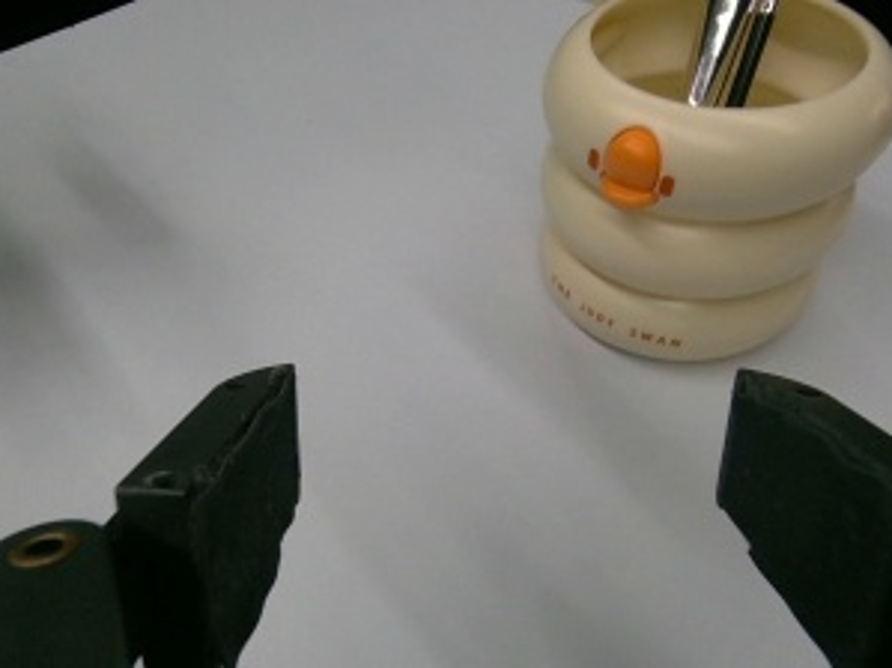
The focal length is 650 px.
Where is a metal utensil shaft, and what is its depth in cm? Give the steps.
Position in the image: (729, 46)
Edge pixels: (698, 44), (759, 59)
Apparent size = √((759 - 698)² + (59 - 44)²) = 63 px
True size ≈ 1.9 cm
Depth = focal length × true size / apparent size = 650 × 1.9 / 63 = 19.6 cm
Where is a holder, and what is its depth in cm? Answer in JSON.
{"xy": [714, 180], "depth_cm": 16.9}
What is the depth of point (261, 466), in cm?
8.3
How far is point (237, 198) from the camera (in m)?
0.324
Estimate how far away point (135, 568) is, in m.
0.068
